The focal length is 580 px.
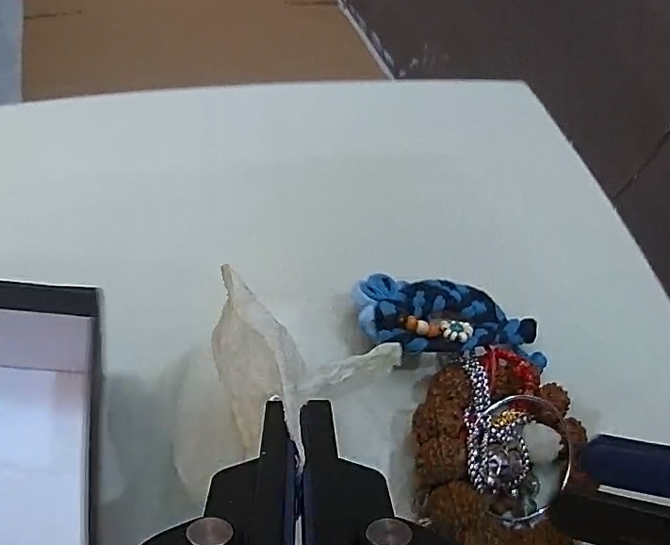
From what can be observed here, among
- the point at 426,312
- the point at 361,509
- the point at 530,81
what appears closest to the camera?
the point at 361,509

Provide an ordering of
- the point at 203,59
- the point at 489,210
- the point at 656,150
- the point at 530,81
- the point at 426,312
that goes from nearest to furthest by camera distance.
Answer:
the point at 426,312
the point at 489,210
the point at 656,150
the point at 530,81
the point at 203,59

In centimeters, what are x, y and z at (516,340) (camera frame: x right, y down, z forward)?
(8.0, 3.0, 24.4)

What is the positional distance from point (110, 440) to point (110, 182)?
0.384 feet

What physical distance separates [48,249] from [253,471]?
0.163m

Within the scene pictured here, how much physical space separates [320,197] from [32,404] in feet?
0.522

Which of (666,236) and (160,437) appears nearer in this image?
(160,437)

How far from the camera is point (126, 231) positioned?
0.232m

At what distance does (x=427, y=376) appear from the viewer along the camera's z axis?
9.32 inches

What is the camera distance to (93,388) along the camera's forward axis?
141 mm

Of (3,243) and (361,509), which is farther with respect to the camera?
(3,243)

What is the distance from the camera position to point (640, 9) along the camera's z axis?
60.4 centimetres

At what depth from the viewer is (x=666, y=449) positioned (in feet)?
0.559

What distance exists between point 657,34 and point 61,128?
670 millimetres

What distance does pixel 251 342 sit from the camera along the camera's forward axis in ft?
0.441

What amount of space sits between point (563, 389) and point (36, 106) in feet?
0.952

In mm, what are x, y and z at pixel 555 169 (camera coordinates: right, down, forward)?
(137, -63, 338)

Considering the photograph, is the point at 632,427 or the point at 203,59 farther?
the point at 203,59

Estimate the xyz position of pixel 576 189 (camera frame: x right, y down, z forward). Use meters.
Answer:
(0.149, -0.051, 0.334)

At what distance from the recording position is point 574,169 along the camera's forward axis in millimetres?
345

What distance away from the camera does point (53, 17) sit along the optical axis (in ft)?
3.116

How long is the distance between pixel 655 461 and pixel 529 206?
177 mm

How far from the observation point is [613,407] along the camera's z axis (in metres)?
0.255
